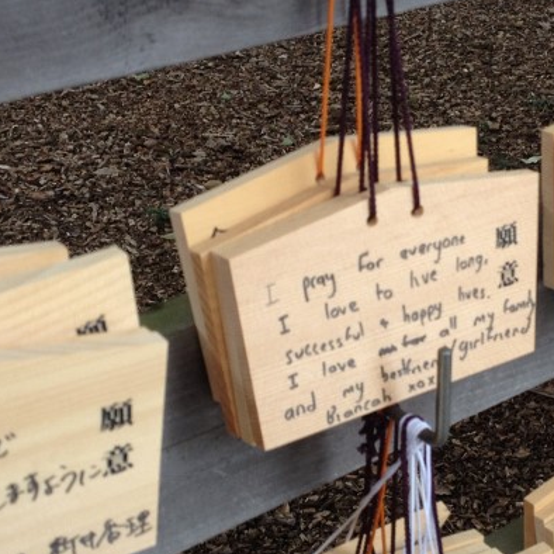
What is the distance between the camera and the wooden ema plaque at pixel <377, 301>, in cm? 78.1
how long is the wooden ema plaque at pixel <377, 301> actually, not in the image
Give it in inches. 6.0
